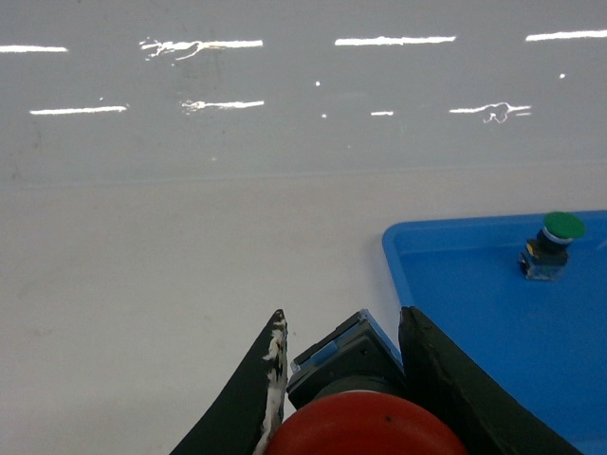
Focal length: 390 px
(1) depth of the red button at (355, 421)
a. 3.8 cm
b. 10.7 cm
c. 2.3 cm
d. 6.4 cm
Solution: d
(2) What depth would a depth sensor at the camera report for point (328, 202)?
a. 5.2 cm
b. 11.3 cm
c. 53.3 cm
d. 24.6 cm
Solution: c
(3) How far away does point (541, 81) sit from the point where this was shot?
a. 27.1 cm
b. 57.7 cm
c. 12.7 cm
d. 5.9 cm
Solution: b
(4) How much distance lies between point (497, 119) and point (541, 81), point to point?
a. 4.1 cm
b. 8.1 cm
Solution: b
